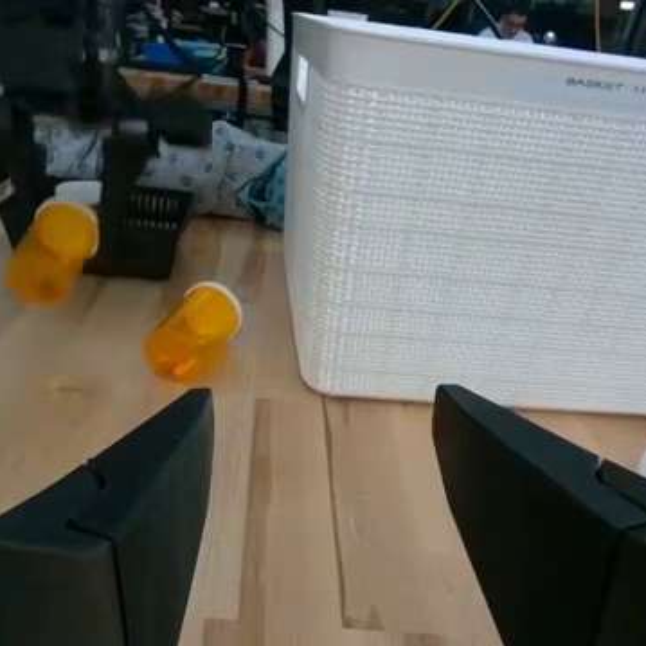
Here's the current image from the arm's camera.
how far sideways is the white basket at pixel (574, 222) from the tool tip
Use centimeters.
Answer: 15.0 centimeters right
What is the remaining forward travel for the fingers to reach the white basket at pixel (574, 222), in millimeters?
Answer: roughly 222 millimeters
